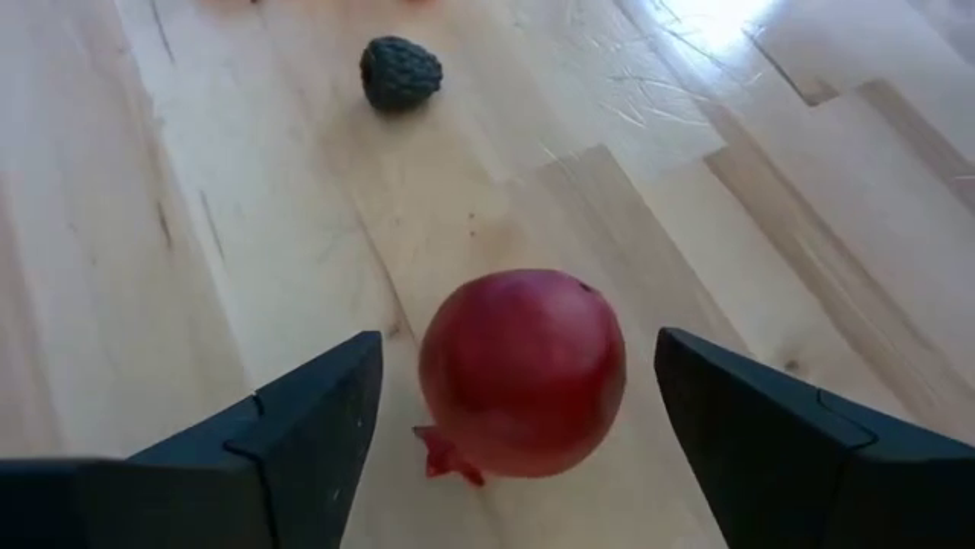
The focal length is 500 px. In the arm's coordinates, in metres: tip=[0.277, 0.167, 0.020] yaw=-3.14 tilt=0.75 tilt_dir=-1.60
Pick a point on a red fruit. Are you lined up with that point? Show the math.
Red fruit: at (523, 371)
Where the gripper would land if it went straight down: (533, 355)
Error right in the picture: about -0.003 m
Error up in the picture: about -0.006 m
Picture right, in the arm's axes = (cos(yaw), sin(yaw)) = (cos(-3.14), sin(-3.14)) = (-1.000, -0.002)
Picture up, in the arm's axes = (-sin(yaw), cos(yaw)) = (0.002, -1.000)
Move = error right * picture right + error up * picture up = -0.003 * (-1.000, -0.002) + (-0.006) * (0.002, -1.000) = (0.003, 0.006) m
Target = tip + move = (0.277, 0.167) + (0.003, 0.006) = (0.280, 0.173) m
Distance to move = sqrt(0.003^2 + 0.006^2) = 0.007 m
Lined up (within 0.02 m)? 0.007 < 0.02, so yes
